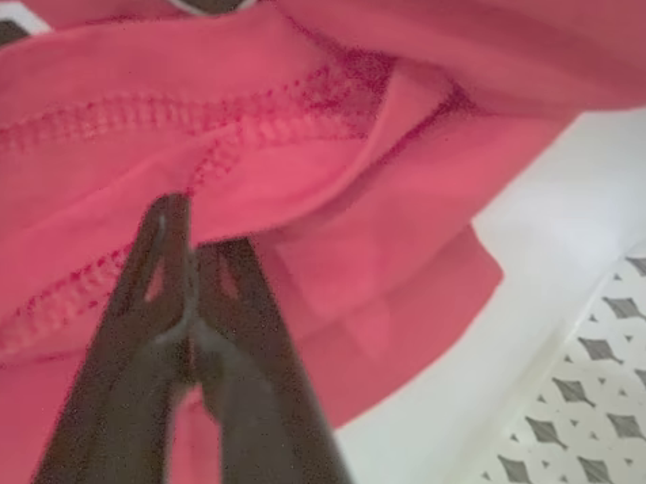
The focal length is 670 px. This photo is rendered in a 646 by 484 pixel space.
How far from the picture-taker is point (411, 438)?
179 millimetres

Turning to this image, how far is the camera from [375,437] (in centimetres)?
17.2

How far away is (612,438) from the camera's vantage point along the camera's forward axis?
0.173m

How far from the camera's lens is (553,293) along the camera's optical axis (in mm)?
185

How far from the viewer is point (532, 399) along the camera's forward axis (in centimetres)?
19.1

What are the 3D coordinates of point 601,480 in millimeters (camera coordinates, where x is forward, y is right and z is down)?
(171, 62, 53)

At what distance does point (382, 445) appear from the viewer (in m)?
0.174

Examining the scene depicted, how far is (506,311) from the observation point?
18.0 cm

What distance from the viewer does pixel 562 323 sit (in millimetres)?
191

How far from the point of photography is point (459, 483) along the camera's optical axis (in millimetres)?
194
